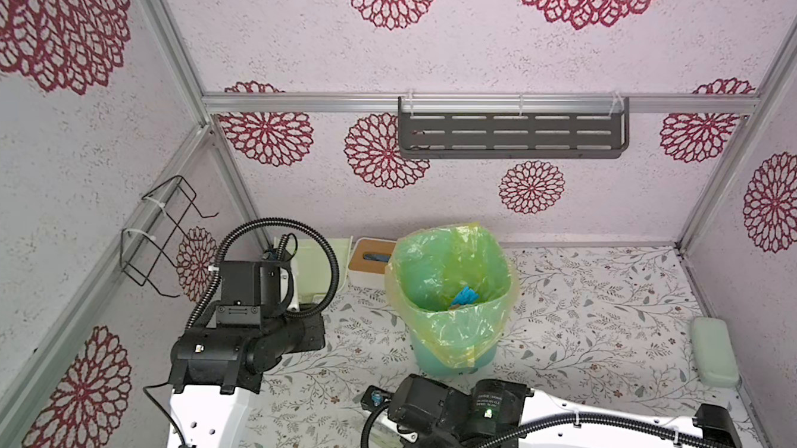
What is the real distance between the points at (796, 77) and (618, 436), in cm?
87.5
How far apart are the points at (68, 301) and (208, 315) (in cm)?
32.0
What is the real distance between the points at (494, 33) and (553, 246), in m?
0.579
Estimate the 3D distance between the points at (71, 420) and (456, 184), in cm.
87.6
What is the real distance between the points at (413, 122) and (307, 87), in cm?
23.2
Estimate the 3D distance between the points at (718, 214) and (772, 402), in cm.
48.0
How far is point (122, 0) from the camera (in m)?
0.739
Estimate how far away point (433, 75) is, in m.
0.913
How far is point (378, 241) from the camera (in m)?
1.172
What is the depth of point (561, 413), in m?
0.475
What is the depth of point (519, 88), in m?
0.944
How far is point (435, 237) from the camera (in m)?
0.892
